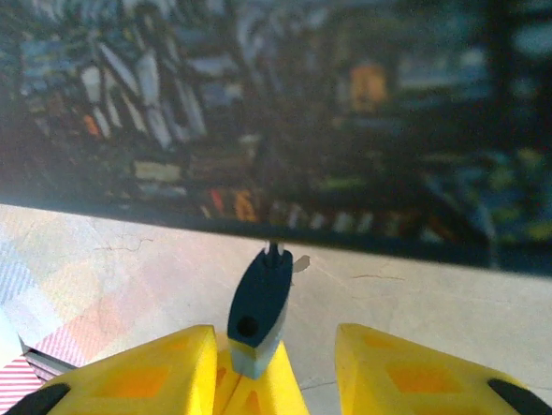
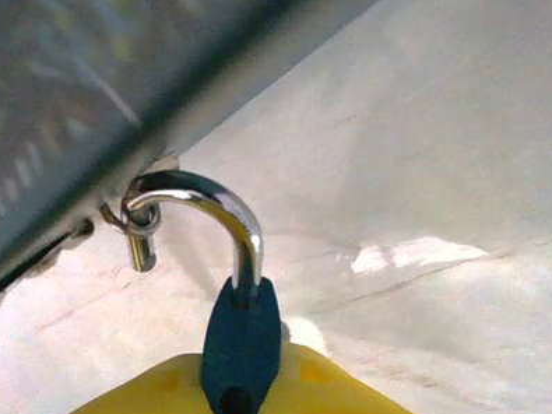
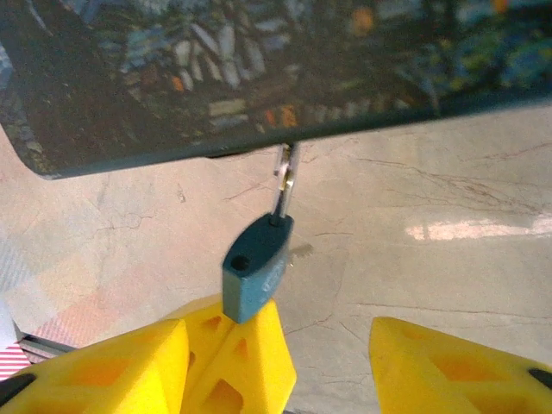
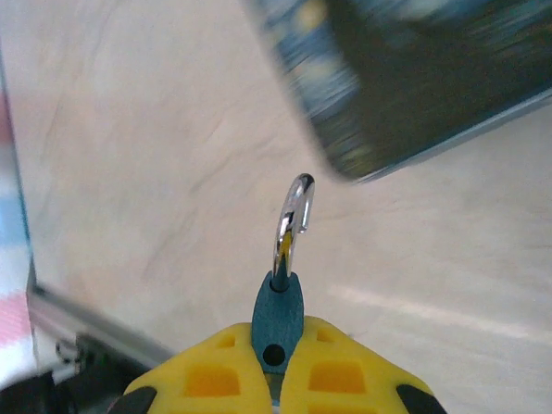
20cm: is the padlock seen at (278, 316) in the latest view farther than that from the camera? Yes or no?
no
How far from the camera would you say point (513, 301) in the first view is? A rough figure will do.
10cm
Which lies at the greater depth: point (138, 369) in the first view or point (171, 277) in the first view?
point (171, 277) in the first view
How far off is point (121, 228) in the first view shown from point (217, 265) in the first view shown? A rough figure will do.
7cm
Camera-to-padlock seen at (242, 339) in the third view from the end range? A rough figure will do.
8cm
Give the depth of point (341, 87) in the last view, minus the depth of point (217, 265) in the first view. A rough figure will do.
-3cm
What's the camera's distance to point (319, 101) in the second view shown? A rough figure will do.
11cm
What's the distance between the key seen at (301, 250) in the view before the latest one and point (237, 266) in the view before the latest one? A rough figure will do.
8cm
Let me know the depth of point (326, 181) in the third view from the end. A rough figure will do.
11cm
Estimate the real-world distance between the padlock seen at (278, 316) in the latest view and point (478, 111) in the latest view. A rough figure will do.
9cm
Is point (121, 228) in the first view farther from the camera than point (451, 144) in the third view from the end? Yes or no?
yes
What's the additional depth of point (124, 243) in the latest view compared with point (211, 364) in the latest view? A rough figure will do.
33cm
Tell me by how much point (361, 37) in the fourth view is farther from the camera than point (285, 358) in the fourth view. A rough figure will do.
6cm
